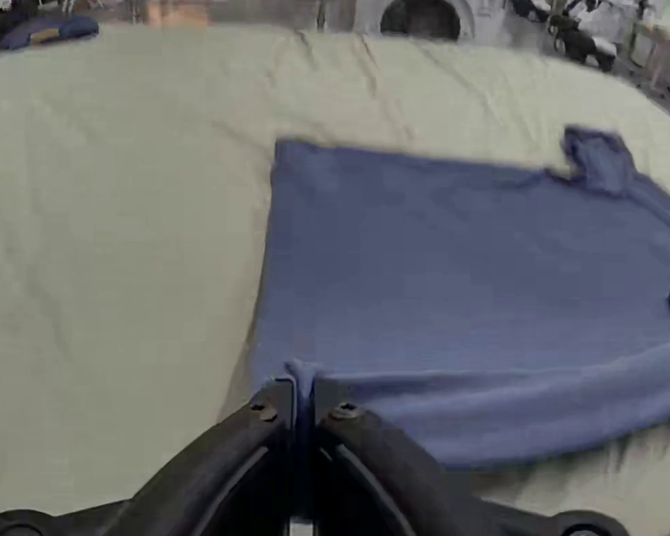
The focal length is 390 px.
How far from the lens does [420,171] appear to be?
1.546 ft

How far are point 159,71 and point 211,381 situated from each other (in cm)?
57.5

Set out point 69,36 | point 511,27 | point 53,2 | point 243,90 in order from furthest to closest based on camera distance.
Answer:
point 511,27, point 53,2, point 69,36, point 243,90

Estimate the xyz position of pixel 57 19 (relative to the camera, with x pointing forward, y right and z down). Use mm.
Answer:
(716, -736, -644)

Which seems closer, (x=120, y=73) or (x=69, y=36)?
(x=120, y=73)

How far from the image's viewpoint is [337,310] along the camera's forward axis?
32.0cm

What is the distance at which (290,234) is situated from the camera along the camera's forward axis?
366mm

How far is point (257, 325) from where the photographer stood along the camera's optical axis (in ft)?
0.986

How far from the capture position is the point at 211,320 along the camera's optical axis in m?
0.294

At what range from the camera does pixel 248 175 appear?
41.7cm

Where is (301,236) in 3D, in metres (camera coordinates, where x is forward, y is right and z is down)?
(0.367, -0.032, -0.030)

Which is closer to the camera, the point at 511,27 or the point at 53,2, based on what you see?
the point at 53,2

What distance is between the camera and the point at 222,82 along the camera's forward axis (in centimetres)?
57.7

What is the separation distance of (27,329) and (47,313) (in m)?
0.022

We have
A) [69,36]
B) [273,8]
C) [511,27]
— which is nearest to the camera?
[69,36]

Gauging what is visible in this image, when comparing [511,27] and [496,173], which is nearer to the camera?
[496,173]

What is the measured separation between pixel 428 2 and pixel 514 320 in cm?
148.4

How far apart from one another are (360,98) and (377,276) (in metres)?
0.369

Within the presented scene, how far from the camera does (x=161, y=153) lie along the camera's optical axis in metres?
0.420

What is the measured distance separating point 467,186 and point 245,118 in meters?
0.309

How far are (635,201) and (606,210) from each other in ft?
0.274

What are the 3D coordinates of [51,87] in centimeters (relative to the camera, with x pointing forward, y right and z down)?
(51.0, -49.4, -30.3)

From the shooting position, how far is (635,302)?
35.1 centimetres
